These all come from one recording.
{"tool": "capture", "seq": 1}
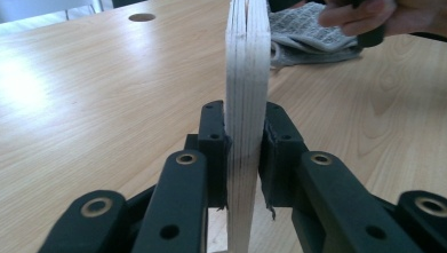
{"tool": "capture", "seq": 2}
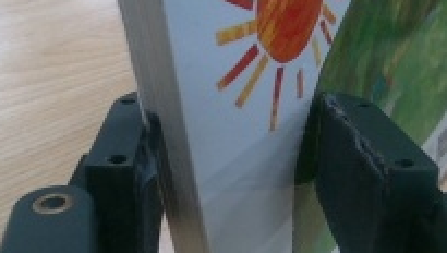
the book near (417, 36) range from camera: 14.4 centimeters
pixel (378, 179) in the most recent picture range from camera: 7.7 centimeters
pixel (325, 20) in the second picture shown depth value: 10.1 centimeters
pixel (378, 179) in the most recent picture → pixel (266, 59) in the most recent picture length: 3.0 centimeters
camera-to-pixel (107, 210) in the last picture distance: 7.6 centimeters
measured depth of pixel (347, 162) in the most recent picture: 8.9 centimeters
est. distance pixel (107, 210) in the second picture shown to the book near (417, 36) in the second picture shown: 11.1 centimeters
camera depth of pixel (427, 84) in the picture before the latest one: 29.7 centimeters
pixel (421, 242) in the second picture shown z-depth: 7.6 centimeters
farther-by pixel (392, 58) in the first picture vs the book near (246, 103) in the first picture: 27.6 centimeters
